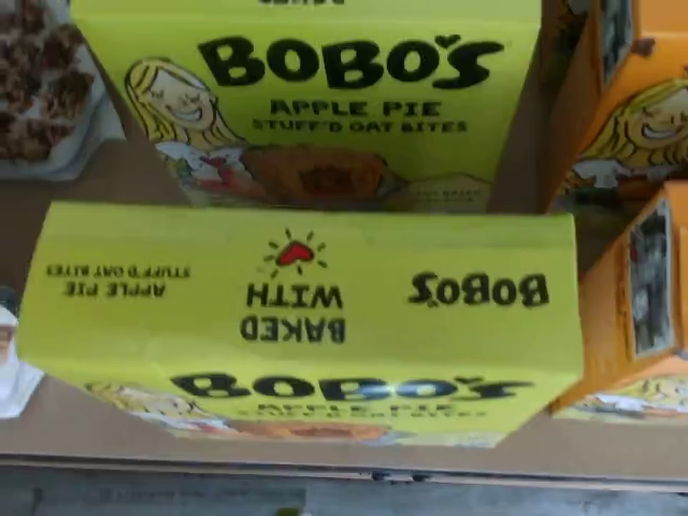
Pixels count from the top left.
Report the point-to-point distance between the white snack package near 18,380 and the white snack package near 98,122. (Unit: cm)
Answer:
14.3
